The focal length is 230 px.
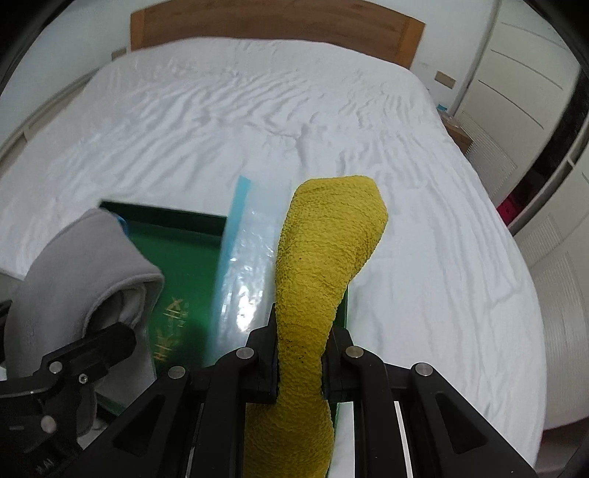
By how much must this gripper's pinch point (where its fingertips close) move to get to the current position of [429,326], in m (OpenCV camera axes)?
(0.150, 0.050, 0.087)

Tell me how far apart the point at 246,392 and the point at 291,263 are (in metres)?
0.052

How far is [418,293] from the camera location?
9.40 inches

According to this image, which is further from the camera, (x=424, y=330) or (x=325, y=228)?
(x=424, y=330)

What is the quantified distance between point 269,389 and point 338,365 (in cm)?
2.5

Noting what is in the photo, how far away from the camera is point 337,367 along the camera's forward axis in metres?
0.069

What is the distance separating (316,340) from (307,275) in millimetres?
25

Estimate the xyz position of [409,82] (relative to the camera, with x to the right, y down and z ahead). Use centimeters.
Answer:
(39.0, -57.5, 55.5)

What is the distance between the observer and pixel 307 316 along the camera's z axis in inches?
3.12

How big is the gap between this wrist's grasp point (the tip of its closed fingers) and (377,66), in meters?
0.845

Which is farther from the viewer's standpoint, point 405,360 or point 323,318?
point 405,360

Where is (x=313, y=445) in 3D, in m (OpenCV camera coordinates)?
(0.007, 0.080, 0.068)

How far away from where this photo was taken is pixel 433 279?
0.827 feet

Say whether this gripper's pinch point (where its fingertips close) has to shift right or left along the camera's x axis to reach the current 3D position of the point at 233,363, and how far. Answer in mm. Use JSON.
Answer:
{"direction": "left", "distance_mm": 22}

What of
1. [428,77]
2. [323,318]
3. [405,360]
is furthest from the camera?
[428,77]

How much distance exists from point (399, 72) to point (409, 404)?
91.8cm

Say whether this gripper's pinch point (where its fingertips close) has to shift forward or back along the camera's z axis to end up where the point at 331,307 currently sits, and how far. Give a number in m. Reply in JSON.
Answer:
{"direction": "back", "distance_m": 0.045}

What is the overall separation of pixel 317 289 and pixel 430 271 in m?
0.241

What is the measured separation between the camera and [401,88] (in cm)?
53.4

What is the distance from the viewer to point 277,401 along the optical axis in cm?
6.6

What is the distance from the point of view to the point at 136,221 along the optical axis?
9.56 inches

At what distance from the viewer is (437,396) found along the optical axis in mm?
49

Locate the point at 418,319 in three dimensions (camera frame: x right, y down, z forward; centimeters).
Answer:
(13.6, 7.7, 22.0)

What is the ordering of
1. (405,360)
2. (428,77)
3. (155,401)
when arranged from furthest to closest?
(428,77)
(405,360)
(155,401)

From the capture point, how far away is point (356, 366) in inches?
2.61

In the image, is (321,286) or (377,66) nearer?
(321,286)
